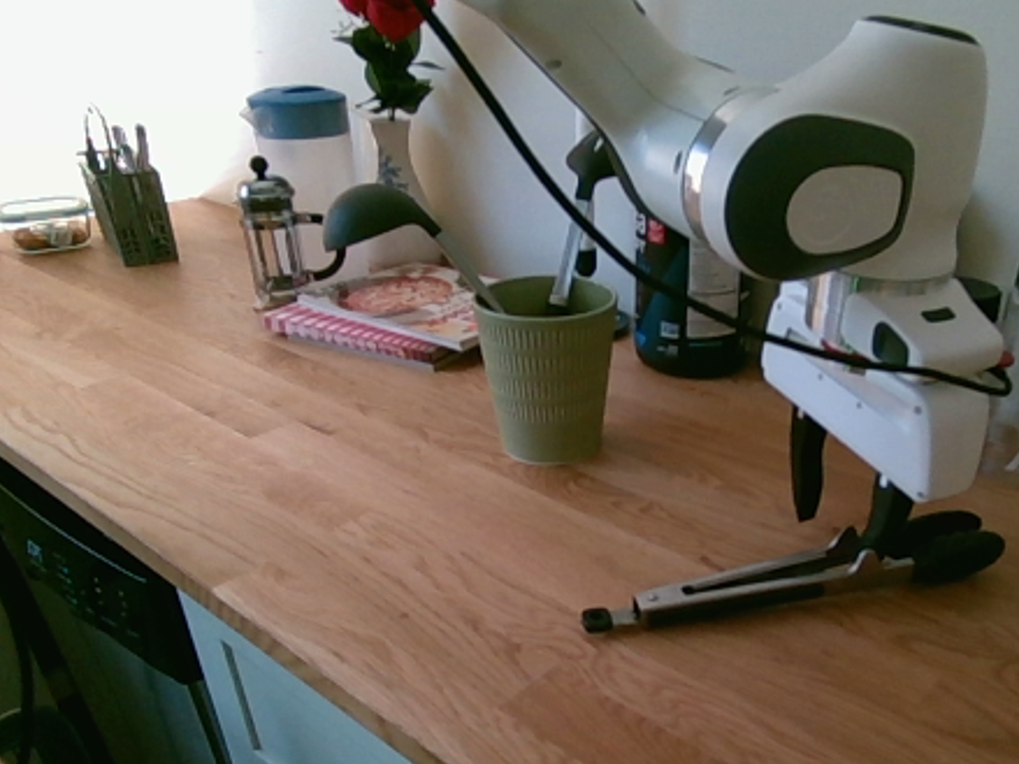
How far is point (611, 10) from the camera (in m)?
0.49
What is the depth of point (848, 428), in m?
0.61
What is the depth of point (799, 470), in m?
0.69
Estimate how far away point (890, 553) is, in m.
0.64
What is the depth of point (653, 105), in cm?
52.6
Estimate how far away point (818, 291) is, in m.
0.56
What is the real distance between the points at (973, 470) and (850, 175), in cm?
19.4
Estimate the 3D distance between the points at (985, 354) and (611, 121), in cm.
25.4
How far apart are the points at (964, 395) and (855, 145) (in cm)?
15.9
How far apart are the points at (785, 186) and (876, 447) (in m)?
0.19
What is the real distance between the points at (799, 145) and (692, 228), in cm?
8.2
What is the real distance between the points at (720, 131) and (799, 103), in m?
0.04
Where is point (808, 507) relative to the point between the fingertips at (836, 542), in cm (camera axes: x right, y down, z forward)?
-1.6, -2.6, 2.5
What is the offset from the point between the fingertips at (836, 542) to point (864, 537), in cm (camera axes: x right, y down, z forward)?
0.7, -0.5, -5.5
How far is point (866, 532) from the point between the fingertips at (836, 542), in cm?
6.0
